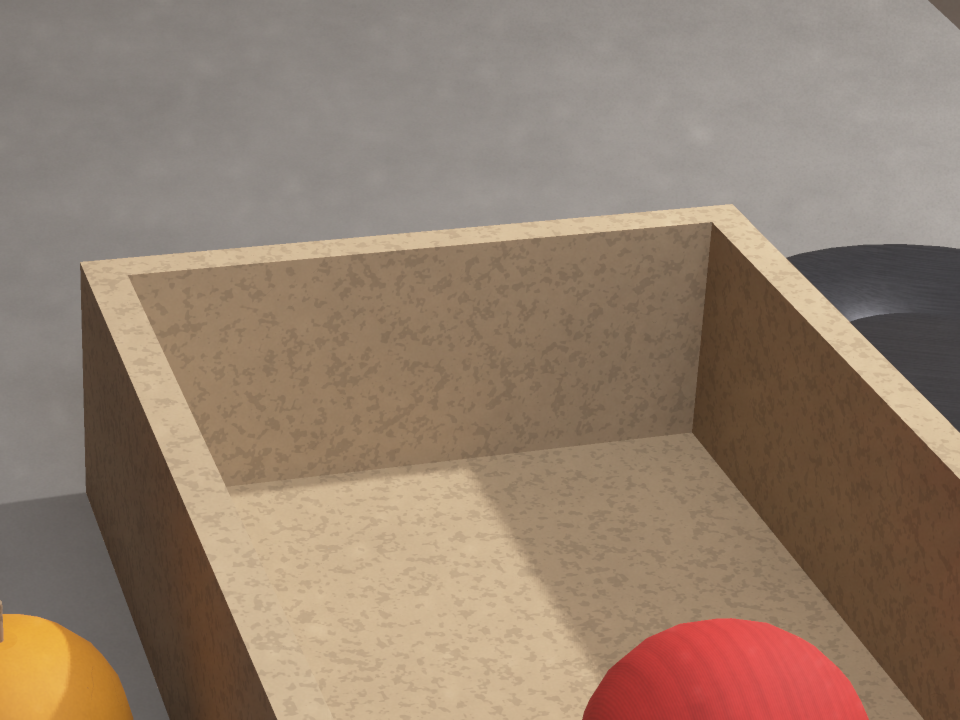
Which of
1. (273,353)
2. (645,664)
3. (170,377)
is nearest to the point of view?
(645,664)

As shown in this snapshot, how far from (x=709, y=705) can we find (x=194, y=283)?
23.8 centimetres

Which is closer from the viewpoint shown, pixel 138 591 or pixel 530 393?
pixel 138 591

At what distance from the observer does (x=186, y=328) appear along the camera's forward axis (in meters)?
0.735

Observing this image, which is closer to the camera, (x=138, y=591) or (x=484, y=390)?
(x=138, y=591)

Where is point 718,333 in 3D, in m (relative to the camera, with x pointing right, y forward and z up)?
(0.072, 0.778, 0.008)

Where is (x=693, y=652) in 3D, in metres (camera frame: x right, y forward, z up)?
(0.047, 0.567, -0.064)

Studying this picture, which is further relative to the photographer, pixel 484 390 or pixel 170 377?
pixel 484 390

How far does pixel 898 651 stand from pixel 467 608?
0.386ft

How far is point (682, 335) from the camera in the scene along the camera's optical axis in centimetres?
78.9

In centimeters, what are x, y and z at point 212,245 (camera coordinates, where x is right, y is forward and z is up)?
(-9.6, 92.2, 4.1)

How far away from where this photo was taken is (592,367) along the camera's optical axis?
0.784 m

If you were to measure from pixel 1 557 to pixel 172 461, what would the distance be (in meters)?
0.120

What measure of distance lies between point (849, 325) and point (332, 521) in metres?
0.159

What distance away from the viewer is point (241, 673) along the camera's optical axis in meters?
0.565

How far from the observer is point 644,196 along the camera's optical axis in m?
0.980

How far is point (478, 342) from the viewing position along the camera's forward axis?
767 millimetres

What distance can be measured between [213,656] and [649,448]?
0.235 meters

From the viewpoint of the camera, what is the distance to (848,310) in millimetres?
884

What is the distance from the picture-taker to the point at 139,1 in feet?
3.775

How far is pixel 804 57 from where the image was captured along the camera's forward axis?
3.695ft

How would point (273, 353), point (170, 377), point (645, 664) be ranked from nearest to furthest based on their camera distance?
point (645, 664), point (170, 377), point (273, 353)

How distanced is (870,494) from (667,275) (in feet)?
0.388
